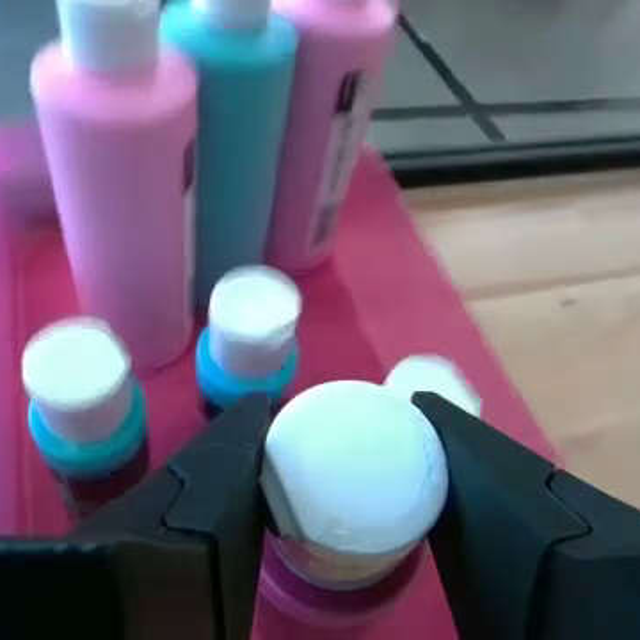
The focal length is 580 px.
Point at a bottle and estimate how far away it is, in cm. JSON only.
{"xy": [112, 80], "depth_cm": 16.6}
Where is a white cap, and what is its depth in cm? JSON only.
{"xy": [77, 361], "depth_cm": 15.4}
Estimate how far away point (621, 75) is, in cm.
245.5
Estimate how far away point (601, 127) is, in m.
2.172
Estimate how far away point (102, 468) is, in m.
0.169
